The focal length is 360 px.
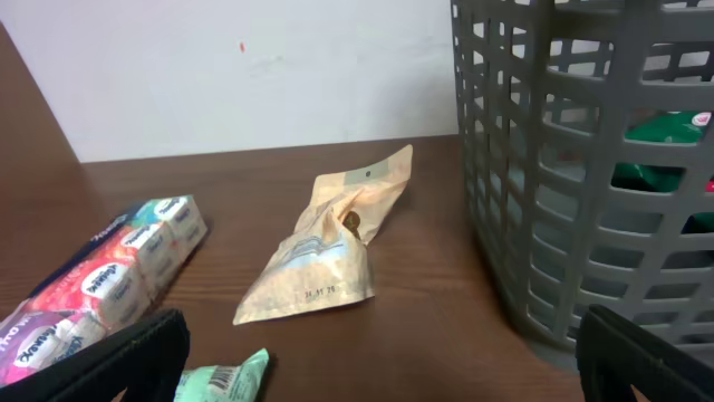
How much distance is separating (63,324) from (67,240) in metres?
0.260

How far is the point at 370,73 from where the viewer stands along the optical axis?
1.873 ft

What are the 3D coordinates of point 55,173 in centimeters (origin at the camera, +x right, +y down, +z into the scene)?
(-53.9, -5.0, 63.6)

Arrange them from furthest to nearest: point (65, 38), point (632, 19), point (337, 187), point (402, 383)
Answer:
point (65, 38)
point (337, 187)
point (402, 383)
point (632, 19)

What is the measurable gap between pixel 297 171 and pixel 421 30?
11.02 inches

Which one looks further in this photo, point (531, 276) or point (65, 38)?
point (65, 38)

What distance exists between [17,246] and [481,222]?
0.567 metres

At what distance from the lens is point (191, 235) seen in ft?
1.313

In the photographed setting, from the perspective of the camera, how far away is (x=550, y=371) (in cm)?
25.3

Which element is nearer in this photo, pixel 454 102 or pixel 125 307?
pixel 125 307

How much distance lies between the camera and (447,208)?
439 mm

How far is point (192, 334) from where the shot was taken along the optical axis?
1.024 feet

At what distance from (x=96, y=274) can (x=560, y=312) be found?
13.74 inches

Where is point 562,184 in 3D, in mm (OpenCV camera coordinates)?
(96, -8, 169)

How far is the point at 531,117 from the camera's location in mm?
167

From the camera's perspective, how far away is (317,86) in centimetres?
58.5

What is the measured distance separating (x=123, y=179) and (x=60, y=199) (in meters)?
0.089

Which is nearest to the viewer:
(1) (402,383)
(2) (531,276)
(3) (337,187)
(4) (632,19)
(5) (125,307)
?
(4) (632,19)

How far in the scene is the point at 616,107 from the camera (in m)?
0.136

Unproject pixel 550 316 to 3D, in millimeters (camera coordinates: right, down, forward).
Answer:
(126, 76, 237)

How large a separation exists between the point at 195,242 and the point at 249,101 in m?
0.288

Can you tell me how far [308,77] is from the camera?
57.8 cm

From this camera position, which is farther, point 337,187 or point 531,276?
point 337,187
